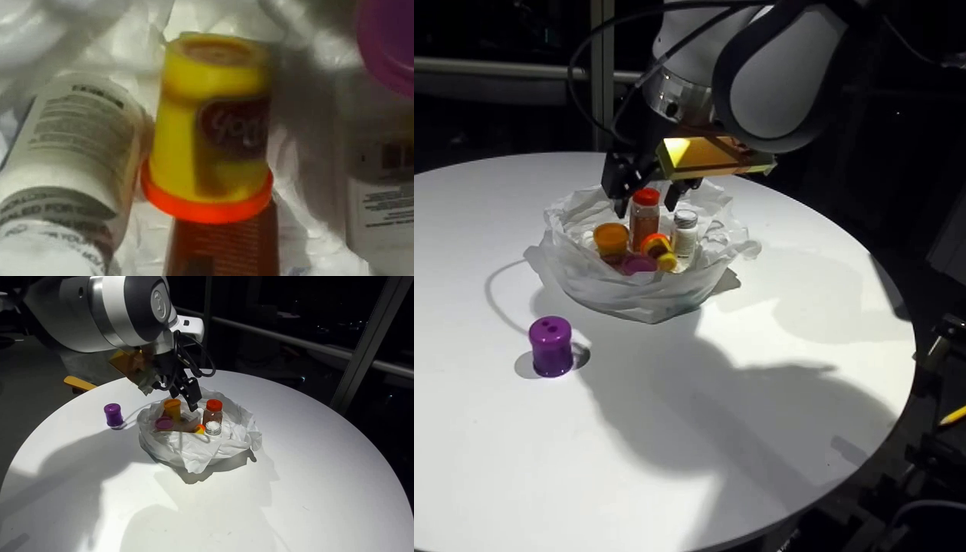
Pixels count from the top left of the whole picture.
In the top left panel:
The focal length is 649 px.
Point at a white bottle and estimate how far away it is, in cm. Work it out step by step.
Pixel: (67, 185)
Edge pixels: (2, 165), (128, 221)
Apparent span = sqrt((128 - 2)**2 + (221 - 165)**2) = 138 px
Physical span ~ 4.4 cm
Distance = focal length * physical span / apparent span = 649 * 4.4 / 138 = 20.7 cm
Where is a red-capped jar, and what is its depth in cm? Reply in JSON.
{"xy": [225, 264], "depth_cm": 23.9}
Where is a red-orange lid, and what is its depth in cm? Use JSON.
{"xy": [207, 209], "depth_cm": 22.3}
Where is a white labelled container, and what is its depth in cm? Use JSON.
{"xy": [393, 214], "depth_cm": 25.1}
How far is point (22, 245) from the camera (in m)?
0.195
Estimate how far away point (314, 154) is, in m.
0.269
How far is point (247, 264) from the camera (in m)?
0.242
